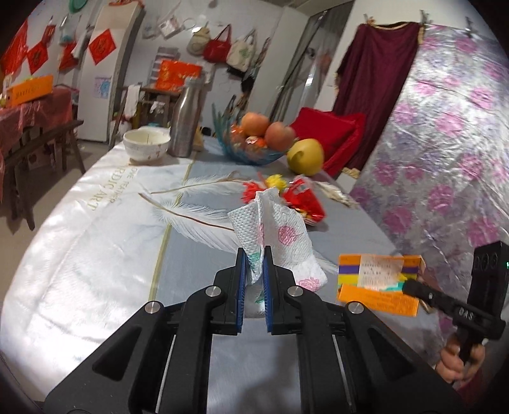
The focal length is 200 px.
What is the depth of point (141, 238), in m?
0.23
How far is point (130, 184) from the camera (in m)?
0.31
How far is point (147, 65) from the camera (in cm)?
164.2
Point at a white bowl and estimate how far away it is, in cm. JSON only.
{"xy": [146, 146], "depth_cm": 35.4}
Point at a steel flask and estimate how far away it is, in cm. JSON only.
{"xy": [186, 117], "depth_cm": 43.5}
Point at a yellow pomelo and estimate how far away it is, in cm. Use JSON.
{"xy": [305, 156], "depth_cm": 60.8}
